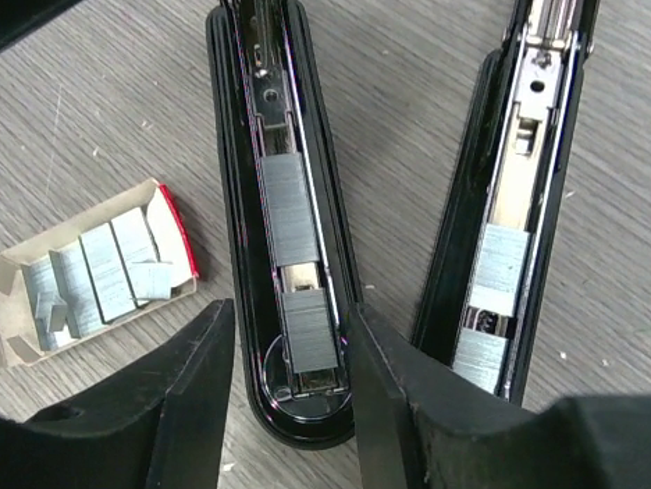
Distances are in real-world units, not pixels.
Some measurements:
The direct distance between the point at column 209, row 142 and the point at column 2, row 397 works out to 12.2 cm.
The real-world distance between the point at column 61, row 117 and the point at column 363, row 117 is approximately 12.1 cm.
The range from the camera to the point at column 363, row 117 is 19.5 cm.
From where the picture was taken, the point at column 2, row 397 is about 19.4 cm away.
